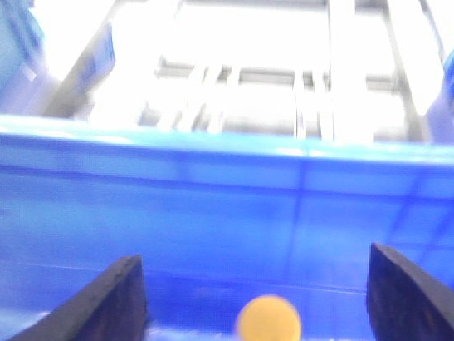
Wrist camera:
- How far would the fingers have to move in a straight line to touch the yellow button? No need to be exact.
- 14 cm
